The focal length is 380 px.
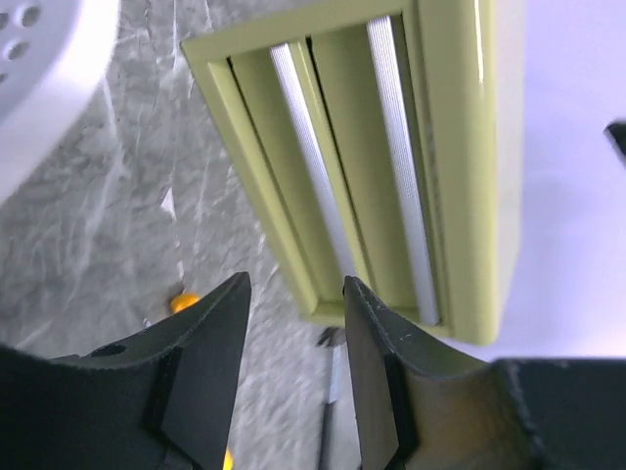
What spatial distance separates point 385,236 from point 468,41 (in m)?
0.145

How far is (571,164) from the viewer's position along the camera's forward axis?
667 millimetres

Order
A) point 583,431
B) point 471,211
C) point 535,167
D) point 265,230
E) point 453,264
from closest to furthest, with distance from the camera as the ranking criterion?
point 583,431
point 471,211
point 453,264
point 265,230
point 535,167

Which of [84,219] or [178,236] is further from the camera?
[178,236]

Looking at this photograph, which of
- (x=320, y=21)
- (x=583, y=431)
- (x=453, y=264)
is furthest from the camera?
(x=453, y=264)

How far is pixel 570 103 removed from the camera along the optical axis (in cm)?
65.1

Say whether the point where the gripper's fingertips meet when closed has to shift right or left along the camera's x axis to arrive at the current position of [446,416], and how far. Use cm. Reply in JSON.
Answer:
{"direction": "right", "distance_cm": 2.3}

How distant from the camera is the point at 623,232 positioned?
2.143ft

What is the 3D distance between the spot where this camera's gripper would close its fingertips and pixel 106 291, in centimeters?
11.9

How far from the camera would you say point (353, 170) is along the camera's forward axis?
0.277 meters

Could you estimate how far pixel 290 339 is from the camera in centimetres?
37.7

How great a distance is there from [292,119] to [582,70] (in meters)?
0.633

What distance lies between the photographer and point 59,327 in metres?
0.184

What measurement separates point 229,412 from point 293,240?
0.226 m

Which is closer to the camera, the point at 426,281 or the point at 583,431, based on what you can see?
the point at 583,431

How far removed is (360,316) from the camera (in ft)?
0.344

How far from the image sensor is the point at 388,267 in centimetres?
31.0

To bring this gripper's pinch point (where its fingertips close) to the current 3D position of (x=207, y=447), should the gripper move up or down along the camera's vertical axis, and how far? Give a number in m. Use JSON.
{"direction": "down", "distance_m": 0.033}

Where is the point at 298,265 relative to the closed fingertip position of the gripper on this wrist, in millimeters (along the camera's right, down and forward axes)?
(-6, 8, 201)

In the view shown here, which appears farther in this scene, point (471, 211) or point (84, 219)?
point (471, 211)

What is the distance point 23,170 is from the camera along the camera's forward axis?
9.3 cm

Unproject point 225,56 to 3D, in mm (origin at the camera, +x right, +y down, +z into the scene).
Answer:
(-56, -118, 247)

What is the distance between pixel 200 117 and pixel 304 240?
13.1 centimetres

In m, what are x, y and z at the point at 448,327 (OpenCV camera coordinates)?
(0.106, 0.070, 0.296)

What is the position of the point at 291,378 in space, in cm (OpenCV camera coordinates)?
(-2.0, 14.1, 38.1)

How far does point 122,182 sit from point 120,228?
0.026 meters

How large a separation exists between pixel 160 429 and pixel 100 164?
7.01 inches
